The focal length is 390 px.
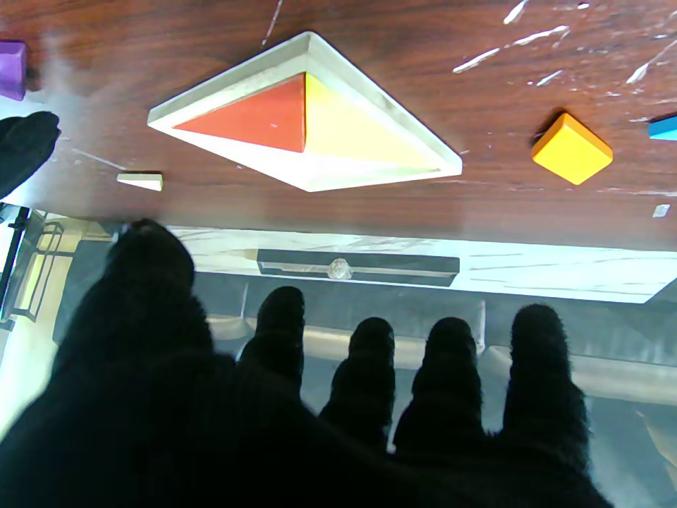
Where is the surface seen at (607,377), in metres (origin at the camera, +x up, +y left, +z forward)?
(-0.170, -0.370, 0.536)

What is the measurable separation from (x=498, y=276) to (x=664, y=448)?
29.4 centimetres

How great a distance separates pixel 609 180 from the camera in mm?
294

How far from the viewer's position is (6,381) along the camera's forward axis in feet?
2.51

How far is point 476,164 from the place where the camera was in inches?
11.48

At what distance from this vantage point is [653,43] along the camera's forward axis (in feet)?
0.50

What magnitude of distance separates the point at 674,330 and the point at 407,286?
36.1cm

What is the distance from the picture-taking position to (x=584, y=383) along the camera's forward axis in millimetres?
544

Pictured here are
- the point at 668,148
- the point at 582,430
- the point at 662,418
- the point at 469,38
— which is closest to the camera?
the point at 582,430

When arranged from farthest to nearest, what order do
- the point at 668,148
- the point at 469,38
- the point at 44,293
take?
1. the point at 44,293
2. the point at 668,148
3. the point at 469,38

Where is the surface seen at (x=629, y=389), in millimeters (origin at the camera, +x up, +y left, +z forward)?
(-183, -393, 526)

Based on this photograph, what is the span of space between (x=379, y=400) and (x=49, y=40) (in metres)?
0.23

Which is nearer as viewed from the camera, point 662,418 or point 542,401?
point 542,401

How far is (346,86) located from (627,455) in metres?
0.61

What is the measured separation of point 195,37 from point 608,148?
0.807 ft

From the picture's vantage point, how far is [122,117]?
27.0 cm

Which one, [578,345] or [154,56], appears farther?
[578,345]

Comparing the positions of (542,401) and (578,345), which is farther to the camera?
(578,345)

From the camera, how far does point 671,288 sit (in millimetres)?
526

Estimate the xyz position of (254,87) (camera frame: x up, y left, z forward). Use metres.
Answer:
(0.083, 0.042, 0.191)

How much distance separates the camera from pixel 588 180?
0.30m

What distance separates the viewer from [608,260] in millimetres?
545

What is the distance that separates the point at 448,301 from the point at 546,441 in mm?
545
